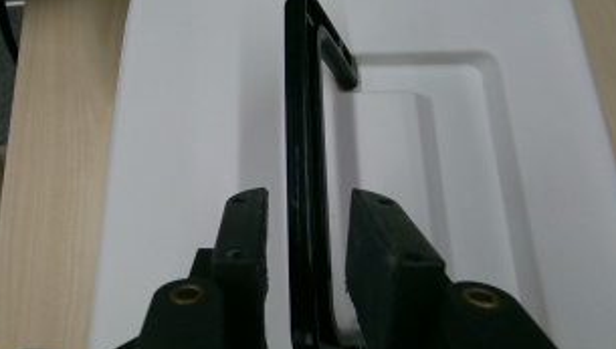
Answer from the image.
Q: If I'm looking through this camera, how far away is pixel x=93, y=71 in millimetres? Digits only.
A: 325
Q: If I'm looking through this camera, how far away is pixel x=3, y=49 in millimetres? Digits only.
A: 1096
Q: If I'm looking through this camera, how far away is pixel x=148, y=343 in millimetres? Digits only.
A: 56
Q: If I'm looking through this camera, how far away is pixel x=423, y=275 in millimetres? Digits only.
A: 74
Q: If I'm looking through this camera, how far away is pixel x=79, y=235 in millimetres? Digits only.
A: 280
